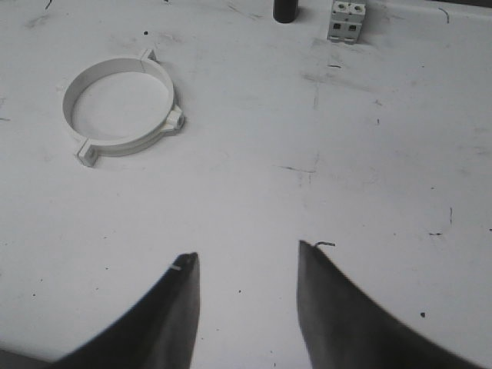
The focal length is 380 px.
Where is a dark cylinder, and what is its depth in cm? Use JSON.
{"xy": [289, 15], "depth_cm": 46.9}
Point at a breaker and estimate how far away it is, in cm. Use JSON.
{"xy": [347, 17], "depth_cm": 42.8}
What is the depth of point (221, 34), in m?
0.472
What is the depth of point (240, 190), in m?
0.369
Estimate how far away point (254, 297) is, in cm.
32.0
